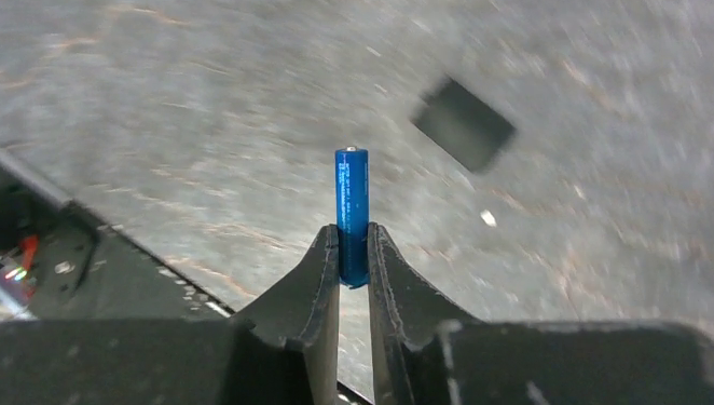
[INFO] camera range to the point at x=220, y=150: 36.2 cm
[INFO] camera range to the point at x=464, y=40: 29.6 cm
[INFO] camera range to the point at x=276, y=241: 34.7 cm
[INFO] camera range to the point at x=655, y=283: 26.3 cm
[INFO] camera range to the point at x=174, y=16: 37.6 cm
[INFO] camera range to the point at x=568, y=296: 27.9 cm
[INFO] camera depth of the point at x=465, y=118: 29.3 cm
